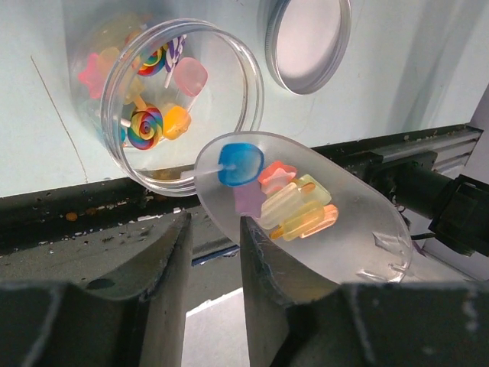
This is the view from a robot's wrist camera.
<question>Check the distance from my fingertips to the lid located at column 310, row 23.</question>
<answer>19.0 centimetres</answer>
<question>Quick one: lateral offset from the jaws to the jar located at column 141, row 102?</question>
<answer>left 4.2 centimetres</answer>
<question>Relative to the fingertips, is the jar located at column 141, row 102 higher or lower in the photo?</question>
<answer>higher</answer>
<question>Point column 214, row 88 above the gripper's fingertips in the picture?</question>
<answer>yes</answer>
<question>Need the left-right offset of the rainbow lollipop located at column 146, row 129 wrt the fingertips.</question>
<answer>left 4.0 centimetres</answer>
